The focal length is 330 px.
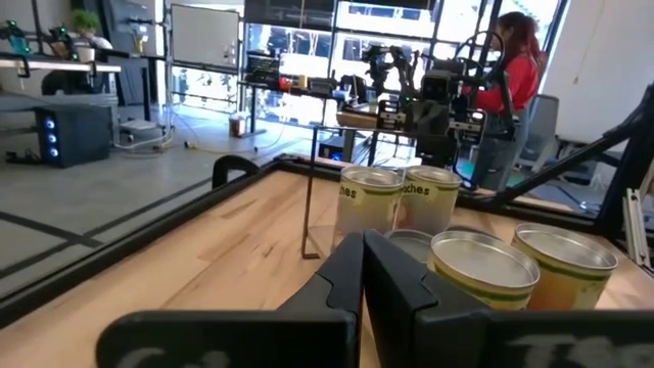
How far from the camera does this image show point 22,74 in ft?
8.846

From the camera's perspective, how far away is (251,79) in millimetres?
4433

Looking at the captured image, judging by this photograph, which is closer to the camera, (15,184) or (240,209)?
(240,209)

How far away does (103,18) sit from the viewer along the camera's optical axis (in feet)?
12.285

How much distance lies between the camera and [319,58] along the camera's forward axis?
14.228 ft

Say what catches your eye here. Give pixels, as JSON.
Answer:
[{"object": "person", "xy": [511, 92]}]

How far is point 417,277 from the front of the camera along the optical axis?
71 millimetres

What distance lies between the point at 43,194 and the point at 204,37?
9.114 ft

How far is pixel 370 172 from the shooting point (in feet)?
1.258

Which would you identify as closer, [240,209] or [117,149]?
[240,209]

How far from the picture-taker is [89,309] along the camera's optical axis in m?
0.317

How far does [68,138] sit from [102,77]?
0.888 metres

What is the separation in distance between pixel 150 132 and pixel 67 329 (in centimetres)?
435.7

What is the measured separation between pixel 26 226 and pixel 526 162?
3.902 meters

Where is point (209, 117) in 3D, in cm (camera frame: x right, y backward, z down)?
(-184.4, -506.2, -107.7)

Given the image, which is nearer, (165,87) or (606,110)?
(606,110)

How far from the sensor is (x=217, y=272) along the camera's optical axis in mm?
399

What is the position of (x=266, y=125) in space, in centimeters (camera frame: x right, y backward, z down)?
(-102.2, -527.9, -98.9)
